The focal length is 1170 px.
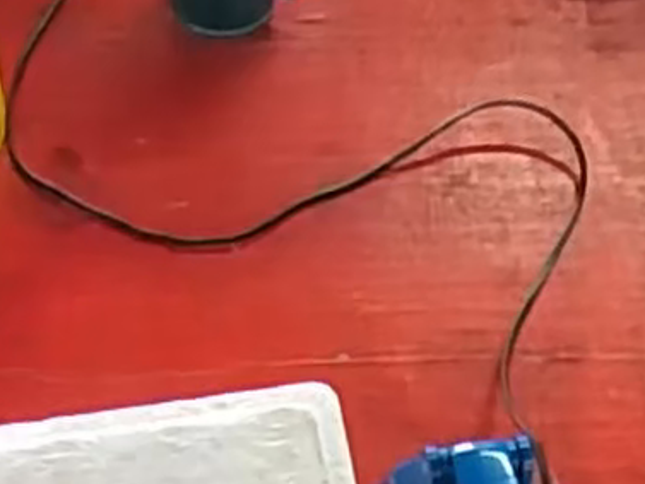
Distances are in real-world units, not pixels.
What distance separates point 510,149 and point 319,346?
0.180m

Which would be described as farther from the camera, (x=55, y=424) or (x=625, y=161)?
(x=625, y=161)

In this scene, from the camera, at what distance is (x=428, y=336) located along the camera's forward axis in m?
0.669

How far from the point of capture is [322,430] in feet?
1.866

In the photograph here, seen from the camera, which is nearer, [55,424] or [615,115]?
[55,424]

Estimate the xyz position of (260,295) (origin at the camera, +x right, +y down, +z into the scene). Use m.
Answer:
(-0.036, 0.031, 0.680)

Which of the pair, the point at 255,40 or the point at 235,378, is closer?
the point at 235,378

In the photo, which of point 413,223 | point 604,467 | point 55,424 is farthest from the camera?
point 413,223

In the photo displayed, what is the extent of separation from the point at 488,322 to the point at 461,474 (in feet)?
0.541

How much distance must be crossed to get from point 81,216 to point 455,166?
0.230 meters

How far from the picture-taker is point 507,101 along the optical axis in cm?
75.1

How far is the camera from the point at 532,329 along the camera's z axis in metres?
0.676

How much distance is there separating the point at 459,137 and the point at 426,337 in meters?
0.139

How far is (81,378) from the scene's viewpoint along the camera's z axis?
65.2cm

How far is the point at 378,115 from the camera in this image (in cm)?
73.5

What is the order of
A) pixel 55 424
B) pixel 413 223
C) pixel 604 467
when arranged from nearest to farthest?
pixel 55 424
pixel 604 467
pixel 413 223

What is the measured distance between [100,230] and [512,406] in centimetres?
25.6

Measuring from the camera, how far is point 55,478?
21.64 inches

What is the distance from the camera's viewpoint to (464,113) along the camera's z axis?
2.440 feet

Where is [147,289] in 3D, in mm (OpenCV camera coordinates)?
(-101, 28, 676)

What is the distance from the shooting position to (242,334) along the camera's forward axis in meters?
0.670

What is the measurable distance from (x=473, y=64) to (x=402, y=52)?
4.6 cm

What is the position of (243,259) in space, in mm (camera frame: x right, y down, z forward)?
(-46, 10, 688)
